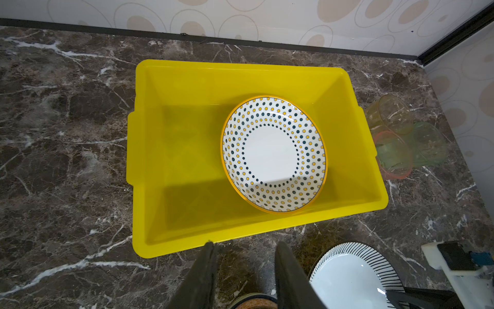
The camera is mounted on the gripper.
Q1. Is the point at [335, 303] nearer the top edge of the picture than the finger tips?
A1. no

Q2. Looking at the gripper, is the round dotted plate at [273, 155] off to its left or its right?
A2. right

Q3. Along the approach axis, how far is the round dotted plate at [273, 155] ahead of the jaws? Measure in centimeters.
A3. 23

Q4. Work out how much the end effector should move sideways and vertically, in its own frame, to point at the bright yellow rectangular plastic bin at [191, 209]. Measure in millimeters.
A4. left by 88, down by 122

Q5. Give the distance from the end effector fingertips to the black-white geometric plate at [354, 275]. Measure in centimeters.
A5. 34

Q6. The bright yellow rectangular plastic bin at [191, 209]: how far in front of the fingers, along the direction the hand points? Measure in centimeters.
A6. 16

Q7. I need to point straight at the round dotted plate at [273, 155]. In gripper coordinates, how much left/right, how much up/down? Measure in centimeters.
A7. right by 6, down by 6

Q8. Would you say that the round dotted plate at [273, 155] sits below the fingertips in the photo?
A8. no

